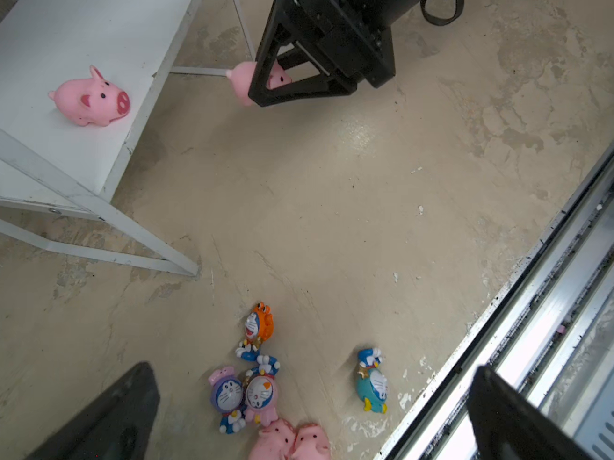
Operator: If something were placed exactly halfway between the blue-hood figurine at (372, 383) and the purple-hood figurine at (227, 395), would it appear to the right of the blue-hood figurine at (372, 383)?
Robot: No
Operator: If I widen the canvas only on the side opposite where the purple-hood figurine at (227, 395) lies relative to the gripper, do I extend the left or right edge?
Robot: Right
